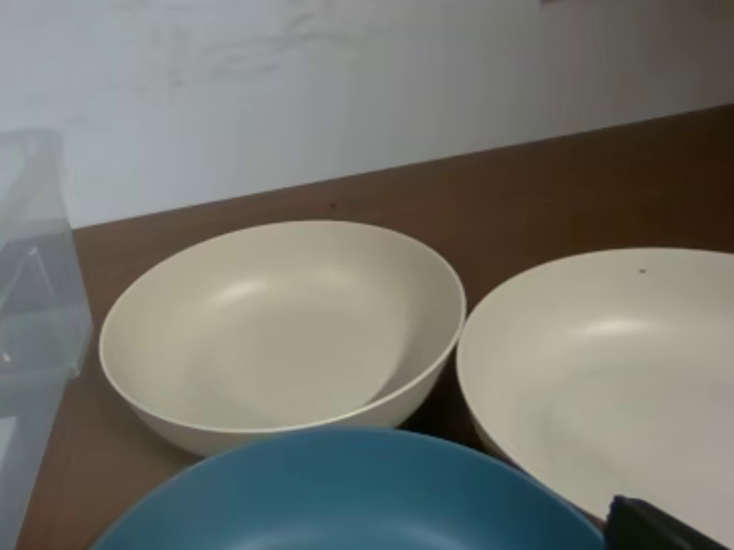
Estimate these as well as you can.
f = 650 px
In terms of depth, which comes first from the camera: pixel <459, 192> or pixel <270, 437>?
pixel <270, 437>
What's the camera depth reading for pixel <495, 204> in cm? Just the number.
55.8
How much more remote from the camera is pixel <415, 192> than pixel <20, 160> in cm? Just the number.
20.8
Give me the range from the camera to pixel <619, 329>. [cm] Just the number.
38.9
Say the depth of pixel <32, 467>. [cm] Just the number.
31.7
